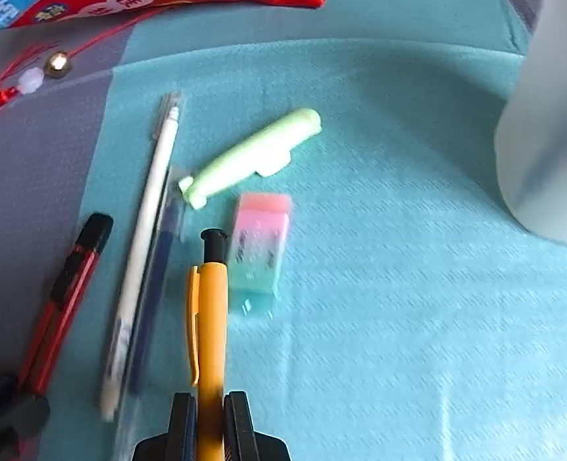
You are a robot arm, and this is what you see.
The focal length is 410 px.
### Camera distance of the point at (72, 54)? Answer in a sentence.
The point at (72, 54) appears at a camera distance of 22.9 centimeters.

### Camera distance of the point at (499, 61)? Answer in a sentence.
The point at (499, 61) appears at a camera distance of 18.7 centimeters.

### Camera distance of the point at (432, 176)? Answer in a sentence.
The point at (432, 176) appears at a camera distance of 16.4 centimeters.

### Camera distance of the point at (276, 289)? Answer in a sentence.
The point at (276, 289) appears at a camera distance of 14.2 centimeters.

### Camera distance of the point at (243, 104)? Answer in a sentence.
The point at (243, 104) appears at a camera distance of 18.8 centimeters.

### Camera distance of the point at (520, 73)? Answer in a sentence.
The point at (520, 73) appears at a camera distance of 13.3 centimeters.

